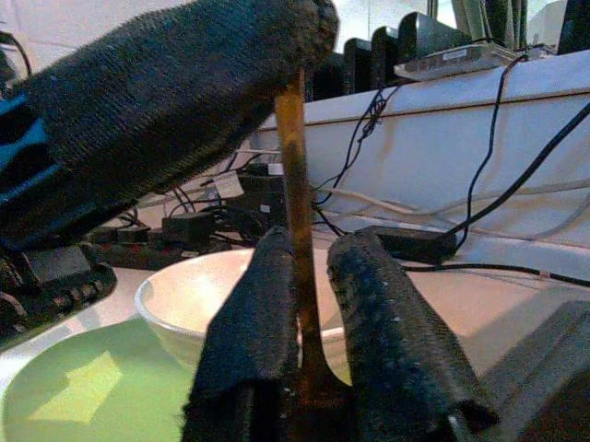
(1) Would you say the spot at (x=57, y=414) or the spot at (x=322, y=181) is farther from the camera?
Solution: The spot at (x=322, y=181).
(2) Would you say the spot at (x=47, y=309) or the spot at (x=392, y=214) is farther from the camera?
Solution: The spot at (x=392, y=214).
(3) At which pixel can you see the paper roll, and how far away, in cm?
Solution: Paper roll not visible.
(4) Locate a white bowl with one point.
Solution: (x=198, y=295)
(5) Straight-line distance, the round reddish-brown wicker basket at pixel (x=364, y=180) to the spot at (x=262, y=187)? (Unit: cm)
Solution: Not found.
